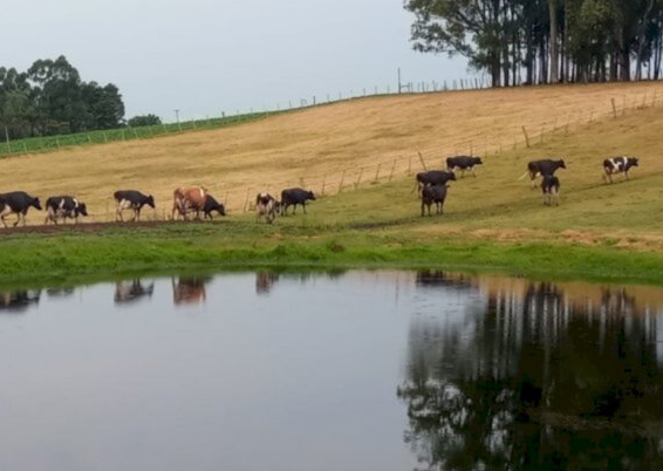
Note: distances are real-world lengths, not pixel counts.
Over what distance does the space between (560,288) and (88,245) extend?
14021 millimetres

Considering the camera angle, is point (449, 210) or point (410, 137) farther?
point (410, 137)

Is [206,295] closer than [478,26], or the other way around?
[206,295]

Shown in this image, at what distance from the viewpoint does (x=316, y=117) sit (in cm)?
7617

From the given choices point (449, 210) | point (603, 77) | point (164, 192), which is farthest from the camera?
point (603, 77)

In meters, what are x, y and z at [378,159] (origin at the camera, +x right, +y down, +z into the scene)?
(2.26, -3.60, 56.02)

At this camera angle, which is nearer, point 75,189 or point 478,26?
point 75,189

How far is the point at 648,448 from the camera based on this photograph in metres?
14.3

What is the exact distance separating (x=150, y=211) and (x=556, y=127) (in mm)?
20913

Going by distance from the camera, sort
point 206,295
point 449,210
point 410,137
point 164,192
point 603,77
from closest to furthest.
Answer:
point 206,295, point 449,210, point 164,192, point 410,137, point 603,77

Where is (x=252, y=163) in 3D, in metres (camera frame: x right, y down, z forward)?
(-3.98, -3.63, 59.05)

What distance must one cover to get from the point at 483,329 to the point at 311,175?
31670mm

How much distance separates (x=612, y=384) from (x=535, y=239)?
17453 millimetres

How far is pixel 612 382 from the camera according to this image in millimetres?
17974

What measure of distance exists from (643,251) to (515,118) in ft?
99.8

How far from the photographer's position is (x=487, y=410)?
53.3 ft

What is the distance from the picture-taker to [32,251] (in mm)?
33018

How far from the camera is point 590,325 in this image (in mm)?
22912

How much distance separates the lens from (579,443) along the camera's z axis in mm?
14511

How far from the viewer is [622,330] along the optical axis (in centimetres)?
2228

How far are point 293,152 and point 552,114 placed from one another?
1357 cm

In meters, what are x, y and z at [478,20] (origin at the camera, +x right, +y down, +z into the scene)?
(9.94, -14.54, 79.63)

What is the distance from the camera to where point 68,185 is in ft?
183
